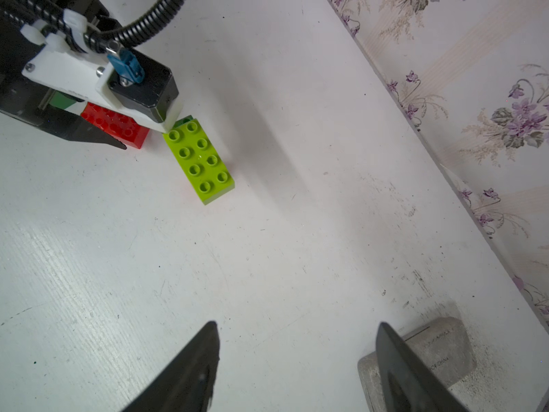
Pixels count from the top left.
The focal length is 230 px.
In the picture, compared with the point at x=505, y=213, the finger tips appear lower.
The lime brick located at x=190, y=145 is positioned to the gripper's left.
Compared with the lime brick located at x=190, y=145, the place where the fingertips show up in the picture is lower.
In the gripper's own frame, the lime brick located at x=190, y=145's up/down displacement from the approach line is 4.0 cm up.
